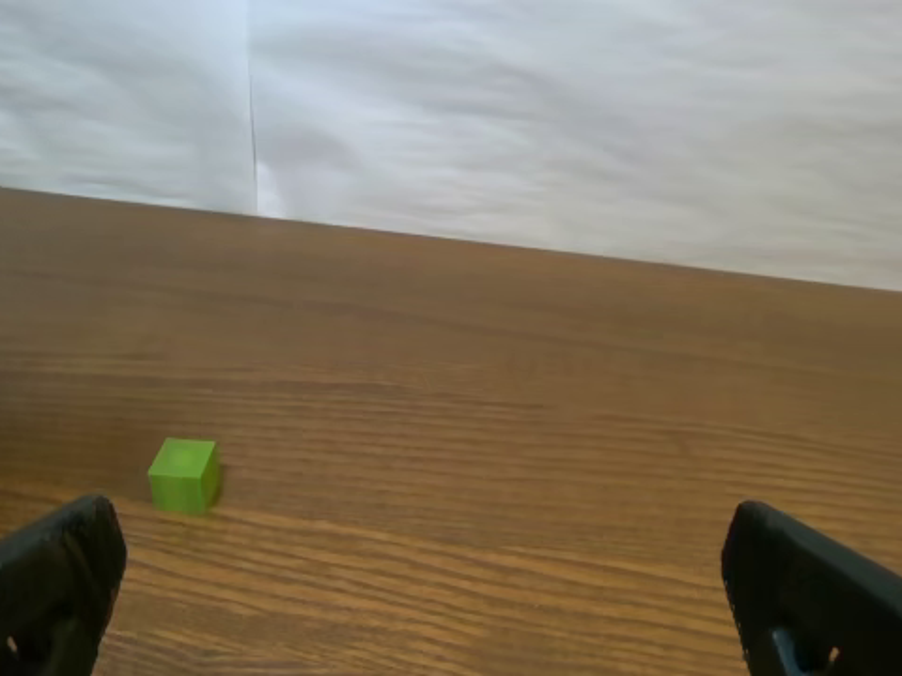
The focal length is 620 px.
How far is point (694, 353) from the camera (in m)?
0.484
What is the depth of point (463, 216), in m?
0.622
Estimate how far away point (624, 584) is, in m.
0.299
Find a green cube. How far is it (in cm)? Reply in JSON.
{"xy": [185, 474], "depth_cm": 30.7}
